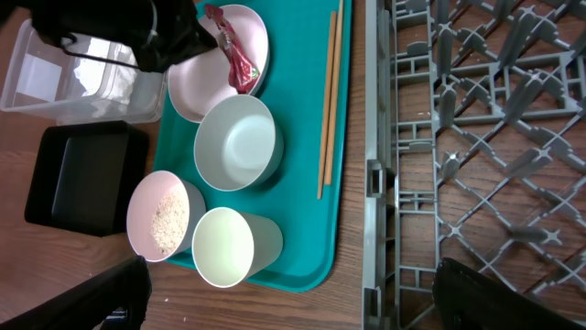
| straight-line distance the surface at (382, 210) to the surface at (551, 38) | 22 cm |
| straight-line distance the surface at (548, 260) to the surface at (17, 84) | 84 cm |
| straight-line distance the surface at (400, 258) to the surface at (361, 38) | 26 cm |
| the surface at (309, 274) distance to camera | 34 cm |
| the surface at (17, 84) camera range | 56 cm |
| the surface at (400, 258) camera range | 29 cm |
